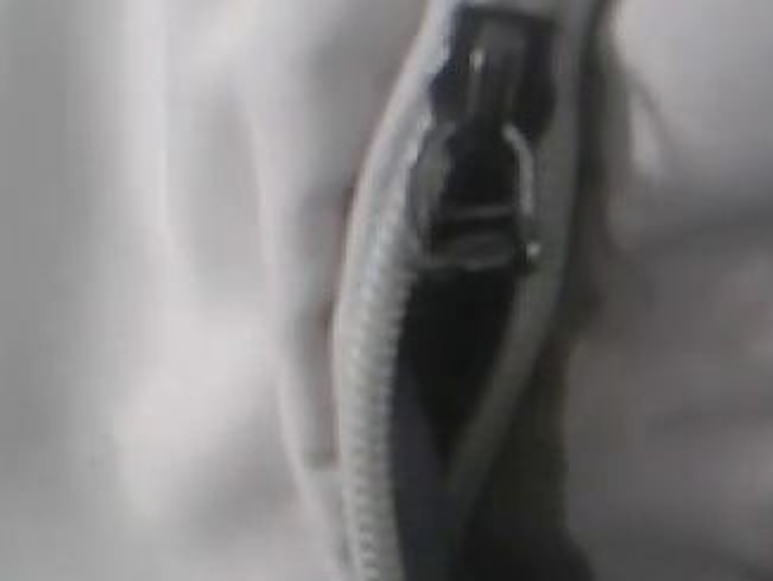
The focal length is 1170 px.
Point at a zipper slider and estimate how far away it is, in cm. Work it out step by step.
Position in the image: (492, 86)
Edge pixels: (471, 270), (493, 8)
Apparent size = √((493 - 471)² + (270 - 8)²) = 263 px
True size ≈ 2.2 cm
Distance = focal length × true size / apparent size = 1170 × 2.2 / 263 = 9.8 cm
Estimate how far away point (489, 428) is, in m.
0.113
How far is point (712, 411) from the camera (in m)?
0.107
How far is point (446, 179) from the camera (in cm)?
10.1
